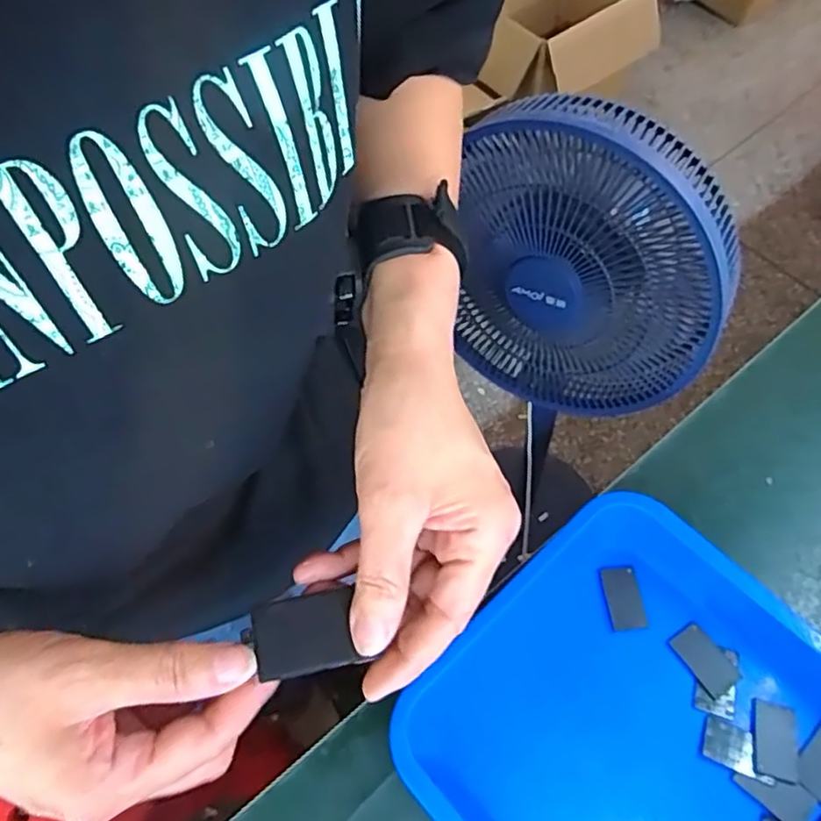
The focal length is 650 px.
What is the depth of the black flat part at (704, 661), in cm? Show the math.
Endpoints: (683, 628), (730, 689)
Physical span ≈ 5.7 cm
Span in pixels = sqrt((730 - 683)^2 + (689 - 628)^2) = 77 px
Distance from the camera = focal length * physical span / span in pixels = 650 * 5.7 / 77 = 48.1 cm
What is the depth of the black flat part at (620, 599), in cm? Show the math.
Endpoints: (615, 567), (631, 630)
Physical span ≈ 5.1 cm
Span in pixels = sqrt((631 - 615)^2 + (630 - 567)^2) = 65 px
Distance from the camera = focal length * physical span / span in pixels = 650 * 5.1 / 65 = 51.0 cm
